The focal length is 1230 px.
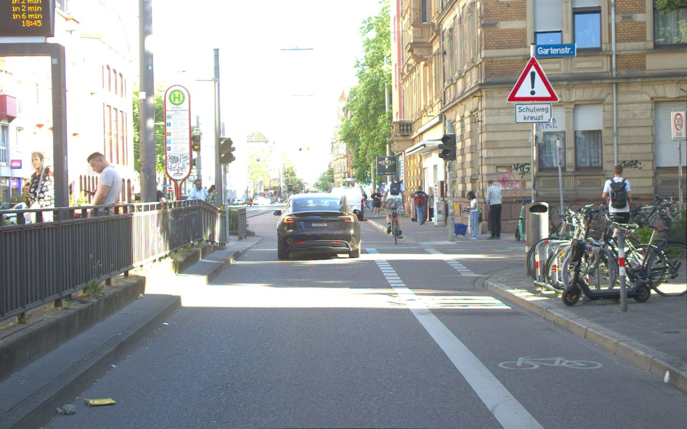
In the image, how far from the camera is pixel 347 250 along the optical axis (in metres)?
26.3

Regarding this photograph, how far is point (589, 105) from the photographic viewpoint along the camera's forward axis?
38286 mm

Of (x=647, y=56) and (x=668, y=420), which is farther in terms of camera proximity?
(x=647, y=56)

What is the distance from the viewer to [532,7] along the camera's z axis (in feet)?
126

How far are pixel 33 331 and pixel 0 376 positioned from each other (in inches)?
54.1

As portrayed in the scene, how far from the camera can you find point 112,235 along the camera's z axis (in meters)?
14.2

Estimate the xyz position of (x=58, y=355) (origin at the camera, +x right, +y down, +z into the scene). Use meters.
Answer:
(-2.41, 1.24, 10.48)

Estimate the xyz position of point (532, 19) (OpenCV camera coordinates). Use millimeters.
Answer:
(6000, -5942, 38428)

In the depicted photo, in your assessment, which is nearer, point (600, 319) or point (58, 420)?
point (58, 420)

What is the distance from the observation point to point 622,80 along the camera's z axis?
3755cm

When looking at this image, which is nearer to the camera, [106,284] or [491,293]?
[106,284]

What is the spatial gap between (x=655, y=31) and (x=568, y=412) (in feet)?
101

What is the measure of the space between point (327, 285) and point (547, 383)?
10.4m

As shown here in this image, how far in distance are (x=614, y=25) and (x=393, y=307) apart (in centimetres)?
2380

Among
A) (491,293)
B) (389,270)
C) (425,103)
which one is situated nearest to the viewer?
(491,293)

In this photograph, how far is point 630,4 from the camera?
37641mm

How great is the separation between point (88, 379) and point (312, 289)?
395 inches

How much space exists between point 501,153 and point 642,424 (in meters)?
31.0

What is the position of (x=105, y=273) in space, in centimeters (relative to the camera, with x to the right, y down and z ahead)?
(-259, 69, 1346)

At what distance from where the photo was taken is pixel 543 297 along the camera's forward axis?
1667 cm

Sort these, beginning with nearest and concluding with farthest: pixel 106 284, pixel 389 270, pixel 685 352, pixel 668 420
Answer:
pixel 668 420, pixel 685 352, pixel 106 284, pixel 389 270

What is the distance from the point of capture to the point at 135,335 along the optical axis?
39.8ft

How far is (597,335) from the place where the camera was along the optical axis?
41.6ft
